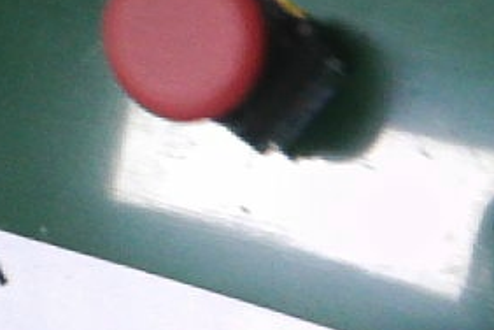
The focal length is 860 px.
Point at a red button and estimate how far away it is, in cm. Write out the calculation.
Location: (183, 16)
Edge pixels: (104, 35), (265, 35)
Size in the image = 265 − 104 = 161 px
Physical size ≈ 3.2 cm
Depth = focal length × physical size ÷ size in the image = 860 × 3.2 ÷ 161 = 17.1 cm
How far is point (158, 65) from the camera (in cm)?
17.1
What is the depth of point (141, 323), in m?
0.354
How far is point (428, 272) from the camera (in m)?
0.258
